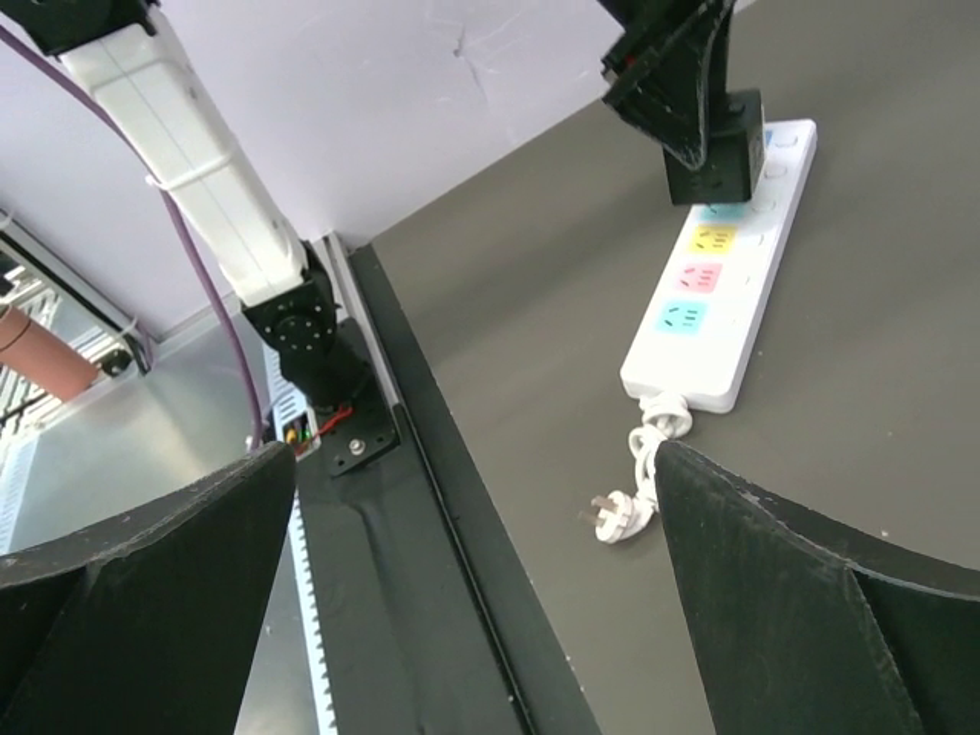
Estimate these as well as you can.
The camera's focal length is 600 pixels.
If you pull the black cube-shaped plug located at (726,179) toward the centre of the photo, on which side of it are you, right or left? Left
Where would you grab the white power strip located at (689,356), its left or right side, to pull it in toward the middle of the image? Left
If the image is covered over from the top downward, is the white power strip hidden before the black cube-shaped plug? No
